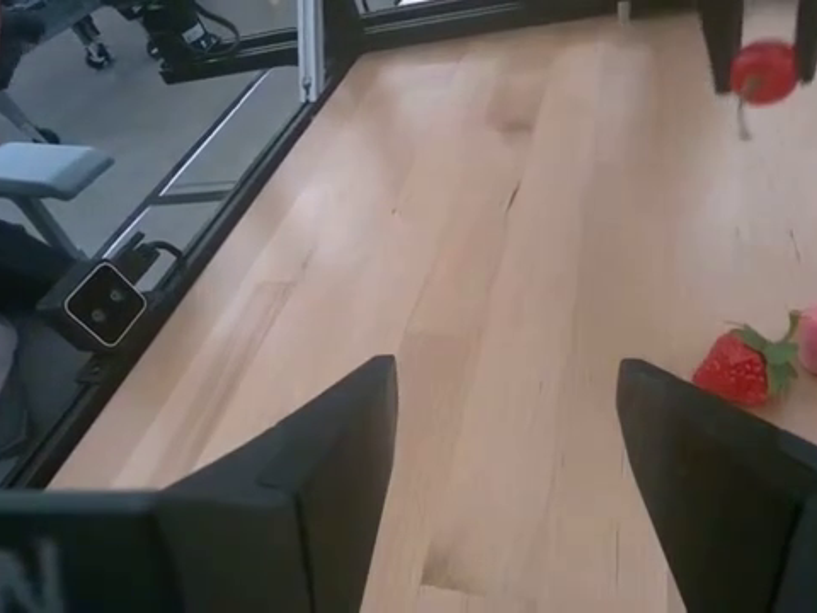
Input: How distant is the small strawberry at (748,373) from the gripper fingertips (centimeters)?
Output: 16.6 cm.
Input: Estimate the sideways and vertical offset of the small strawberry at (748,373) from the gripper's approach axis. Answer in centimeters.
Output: 11.2 cm right, then 5.2 cm down.
